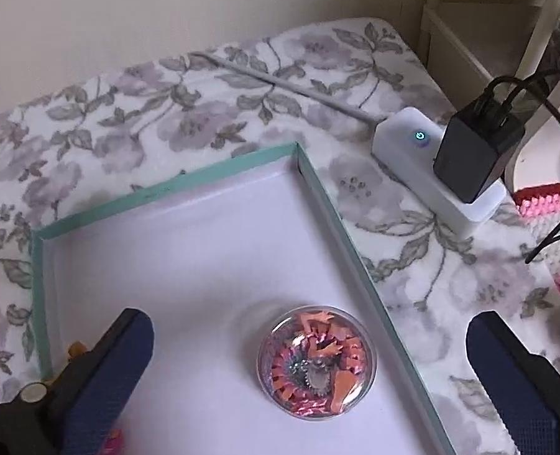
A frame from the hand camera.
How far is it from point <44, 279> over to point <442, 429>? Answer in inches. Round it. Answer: 11
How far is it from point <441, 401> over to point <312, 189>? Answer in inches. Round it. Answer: 7
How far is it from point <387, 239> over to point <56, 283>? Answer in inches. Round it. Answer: 10
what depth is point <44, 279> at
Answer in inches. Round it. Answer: 10
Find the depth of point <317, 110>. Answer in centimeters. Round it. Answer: 34
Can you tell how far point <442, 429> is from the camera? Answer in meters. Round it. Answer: 0.18
